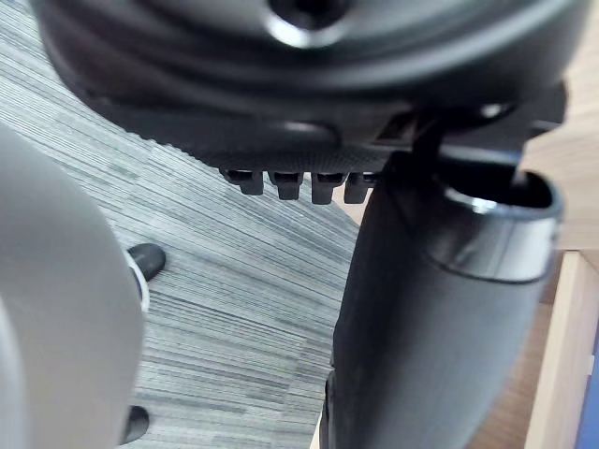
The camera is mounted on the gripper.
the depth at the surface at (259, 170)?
82 mm from the camera.
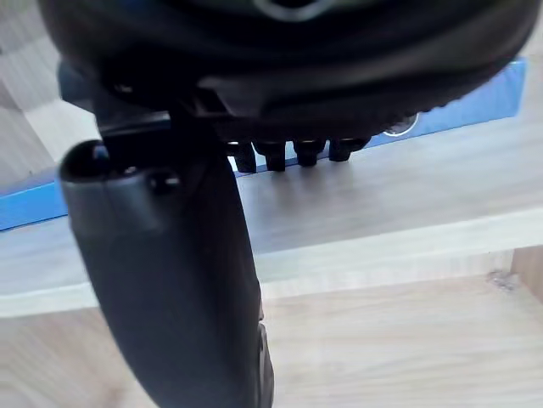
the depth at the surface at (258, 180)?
155 mm from the camera.
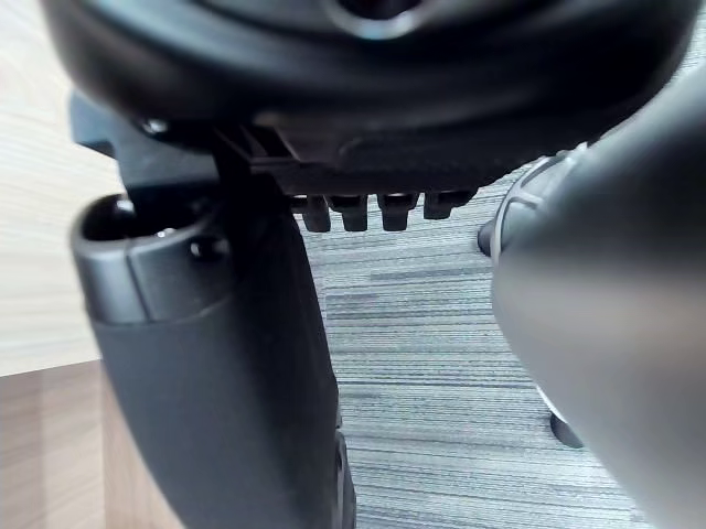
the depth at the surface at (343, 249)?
638 mm from the camera.
